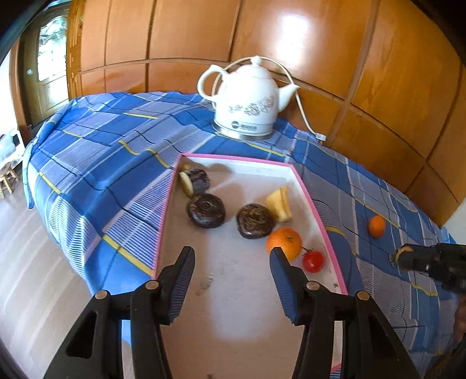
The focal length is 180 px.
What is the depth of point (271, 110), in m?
0.353
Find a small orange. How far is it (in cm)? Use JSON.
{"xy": [377, 226], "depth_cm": 24.5}
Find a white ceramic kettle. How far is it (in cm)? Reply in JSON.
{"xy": [247, 99], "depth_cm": 32.7}
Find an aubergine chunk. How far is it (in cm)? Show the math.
Position in the image: (195, 180)
Edges: (181, 185), (207, 175)
Size in the image = sqrt((207 - 181)**2 + (185 - 175)**2) = 28 px
True size ~ 3.7 cm
Depth = focal length * true size / size in the image = 180 * 3.7 / 28 = 23.8 cm
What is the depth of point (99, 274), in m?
0.152
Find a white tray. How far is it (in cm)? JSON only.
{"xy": [250, 180], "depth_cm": 28.5}
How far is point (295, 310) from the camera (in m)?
0.065
